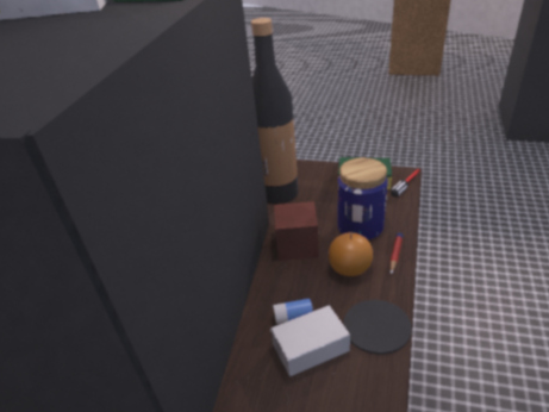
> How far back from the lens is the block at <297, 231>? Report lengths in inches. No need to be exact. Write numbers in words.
Twenty-six inches.
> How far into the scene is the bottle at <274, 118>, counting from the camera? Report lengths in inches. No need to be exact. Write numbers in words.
Twenty-nine inches.
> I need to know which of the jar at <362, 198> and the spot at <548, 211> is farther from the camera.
The spot at <548, 211>.
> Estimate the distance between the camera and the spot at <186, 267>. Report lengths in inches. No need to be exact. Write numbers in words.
Sixteen inches.
